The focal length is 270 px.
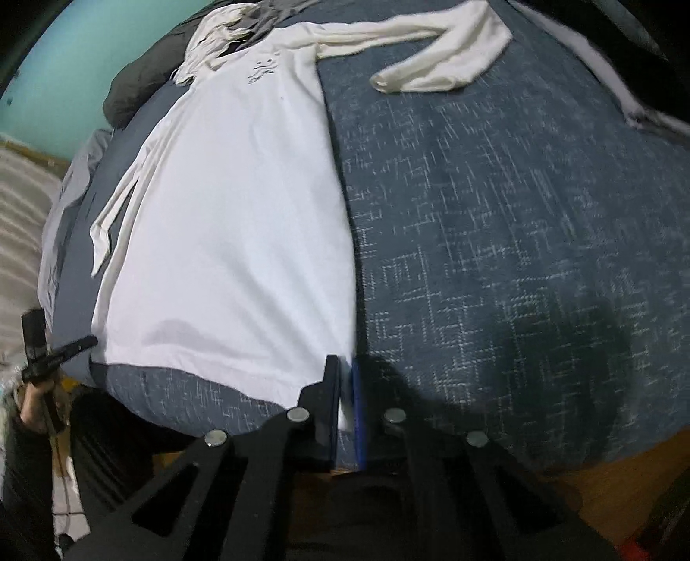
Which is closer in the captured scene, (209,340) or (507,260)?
(507,260)

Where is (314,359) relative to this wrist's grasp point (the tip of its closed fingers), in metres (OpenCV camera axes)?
(-0.017, -0.002, 0.015)

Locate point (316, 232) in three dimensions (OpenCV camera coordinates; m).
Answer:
(-0.018, -0.041, 0.167)

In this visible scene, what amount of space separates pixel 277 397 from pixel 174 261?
19.1cm

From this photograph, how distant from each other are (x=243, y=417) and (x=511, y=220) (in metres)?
0.212

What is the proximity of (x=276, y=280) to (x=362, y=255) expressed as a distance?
60mm

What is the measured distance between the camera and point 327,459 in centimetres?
6.7

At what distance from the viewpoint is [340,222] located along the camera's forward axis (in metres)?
0.162

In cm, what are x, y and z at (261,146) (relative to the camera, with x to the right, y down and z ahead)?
(-8.1, -14.6, 22.2)

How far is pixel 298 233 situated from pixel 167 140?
449 millimetres

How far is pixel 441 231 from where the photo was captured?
0.139m

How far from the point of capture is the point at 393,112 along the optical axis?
173 millimetres

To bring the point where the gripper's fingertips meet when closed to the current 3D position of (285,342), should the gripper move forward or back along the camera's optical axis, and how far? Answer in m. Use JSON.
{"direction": "forward", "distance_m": 0.027}

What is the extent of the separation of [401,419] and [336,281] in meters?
0.091

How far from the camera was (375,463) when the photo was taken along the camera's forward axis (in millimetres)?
65

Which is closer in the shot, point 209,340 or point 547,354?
point 547,354

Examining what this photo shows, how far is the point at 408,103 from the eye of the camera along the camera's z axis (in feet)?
0.555

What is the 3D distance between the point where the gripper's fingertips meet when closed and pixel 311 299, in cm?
4.9

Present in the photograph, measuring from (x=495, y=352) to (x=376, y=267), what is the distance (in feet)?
0.264

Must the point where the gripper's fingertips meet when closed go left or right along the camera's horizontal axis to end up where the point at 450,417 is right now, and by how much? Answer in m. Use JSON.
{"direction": "right", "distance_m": 0.052}

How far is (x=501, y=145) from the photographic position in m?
0.132

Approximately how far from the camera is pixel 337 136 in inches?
7.42

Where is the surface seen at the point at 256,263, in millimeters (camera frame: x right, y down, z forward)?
(-64, -24, 184)

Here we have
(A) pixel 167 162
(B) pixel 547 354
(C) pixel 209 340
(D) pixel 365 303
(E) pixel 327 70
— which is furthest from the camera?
(A) pixel 167 162

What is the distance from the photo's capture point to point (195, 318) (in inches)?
7.89

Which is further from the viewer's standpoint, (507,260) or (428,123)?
(428,123)

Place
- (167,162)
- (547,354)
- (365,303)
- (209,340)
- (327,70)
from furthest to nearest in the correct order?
(167,162) → (327,70) → (209,340) → (365,303) → (547,354)
